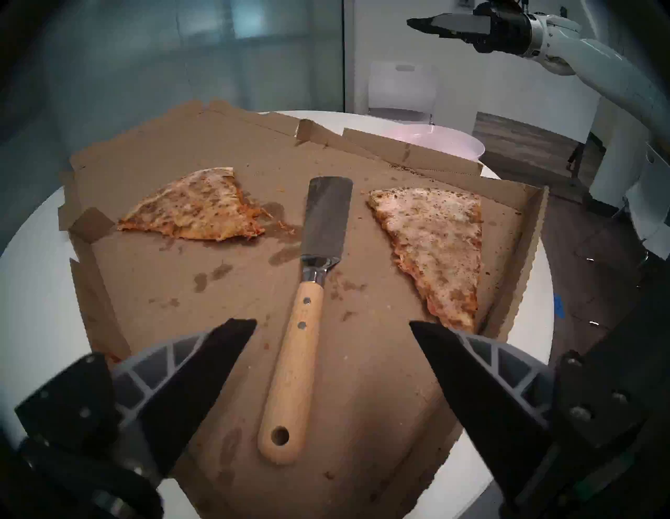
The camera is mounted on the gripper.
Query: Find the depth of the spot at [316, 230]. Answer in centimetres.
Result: The range from the camera to the spot at [316, 230] is 25.7 centimetres.
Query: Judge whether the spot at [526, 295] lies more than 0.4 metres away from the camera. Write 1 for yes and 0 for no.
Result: 0
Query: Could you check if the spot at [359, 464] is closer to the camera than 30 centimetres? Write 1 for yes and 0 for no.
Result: 1
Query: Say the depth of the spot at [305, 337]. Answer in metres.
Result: The spot at [305, 337] has a depth from the camera of 0.157 metres.
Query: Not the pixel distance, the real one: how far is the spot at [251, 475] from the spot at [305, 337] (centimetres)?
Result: The Euclidean distance from the spot at [251, 475] to the spot at [305, 337] measures 8.2 centimetres.
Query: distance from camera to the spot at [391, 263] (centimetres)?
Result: From the viewpoint of this photo, the spot at [391, 263] is 23.3 centimetres away.
